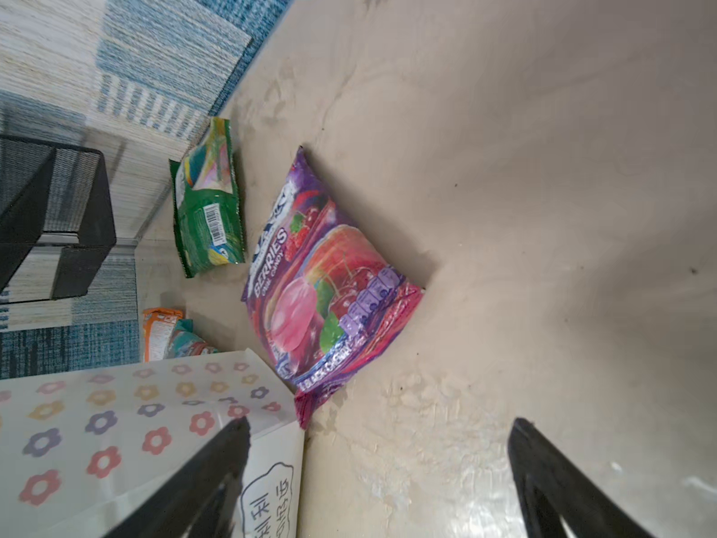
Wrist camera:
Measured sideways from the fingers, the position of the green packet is 0.160 m left.
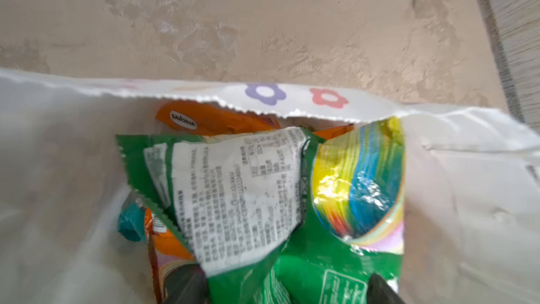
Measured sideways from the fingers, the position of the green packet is 0.020 m left.
